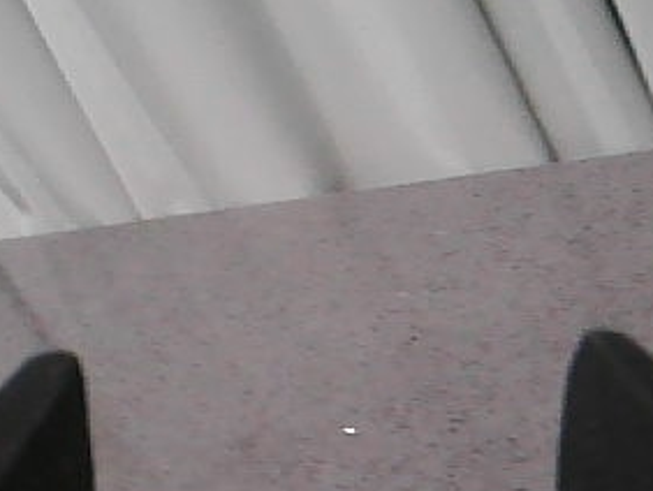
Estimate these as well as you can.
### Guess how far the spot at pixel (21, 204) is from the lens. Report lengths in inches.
Around 39.2 in.

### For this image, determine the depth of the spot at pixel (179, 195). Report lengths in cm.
It's roughly 87.8 cm from the lens.

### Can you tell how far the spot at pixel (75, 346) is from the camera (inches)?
About 31.0 in from the camera.

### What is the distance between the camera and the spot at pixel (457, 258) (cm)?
Close to 65.2 cm.

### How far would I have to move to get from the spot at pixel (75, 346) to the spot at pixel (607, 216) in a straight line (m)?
Roughly 0.375 m.

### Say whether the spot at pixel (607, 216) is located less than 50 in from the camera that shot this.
Yes

